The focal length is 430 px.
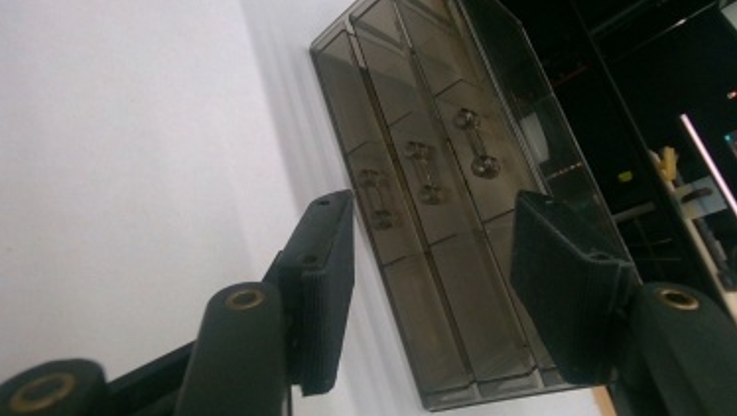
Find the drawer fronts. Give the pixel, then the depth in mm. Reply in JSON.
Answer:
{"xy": [434, 188], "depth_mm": 222}

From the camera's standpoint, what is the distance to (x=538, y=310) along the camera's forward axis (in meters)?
0.084

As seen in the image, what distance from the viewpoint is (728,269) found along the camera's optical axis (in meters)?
1.075

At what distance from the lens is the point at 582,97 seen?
1.508 meters

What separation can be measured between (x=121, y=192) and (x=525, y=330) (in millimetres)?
177

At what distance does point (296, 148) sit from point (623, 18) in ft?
5.671

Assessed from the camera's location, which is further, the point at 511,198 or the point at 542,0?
the point at 542,0

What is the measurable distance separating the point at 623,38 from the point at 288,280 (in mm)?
1857

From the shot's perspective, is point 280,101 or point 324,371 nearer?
point 324,371

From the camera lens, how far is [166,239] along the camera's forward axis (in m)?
0.166

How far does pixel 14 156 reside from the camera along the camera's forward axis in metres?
0.141

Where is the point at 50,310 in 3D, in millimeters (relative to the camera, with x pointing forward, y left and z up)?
(133, 95, -31)

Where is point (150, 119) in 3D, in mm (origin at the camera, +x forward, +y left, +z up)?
(181, 90, 37)

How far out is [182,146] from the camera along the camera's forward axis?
18.7cm

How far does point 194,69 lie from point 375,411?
186 millimetres

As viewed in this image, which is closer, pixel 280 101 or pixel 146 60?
pixel 146 60

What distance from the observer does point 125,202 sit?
0.527 feet

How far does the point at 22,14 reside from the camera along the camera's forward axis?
160 mm
